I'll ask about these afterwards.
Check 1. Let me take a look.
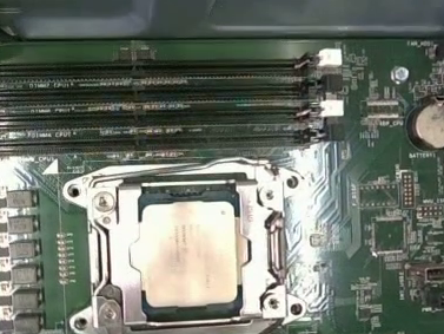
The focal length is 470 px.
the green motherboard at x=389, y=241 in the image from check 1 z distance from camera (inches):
8.6
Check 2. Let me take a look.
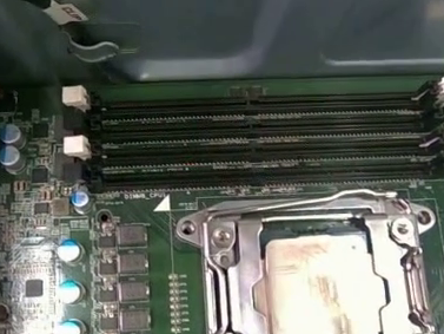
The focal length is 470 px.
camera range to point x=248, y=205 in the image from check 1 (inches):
7.8
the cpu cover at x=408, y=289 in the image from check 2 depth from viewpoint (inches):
7.0
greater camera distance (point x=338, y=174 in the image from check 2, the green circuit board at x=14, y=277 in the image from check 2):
point x=338, y=174 in the image from check 2
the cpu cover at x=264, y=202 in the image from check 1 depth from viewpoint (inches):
7.9
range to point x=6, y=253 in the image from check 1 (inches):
7.2
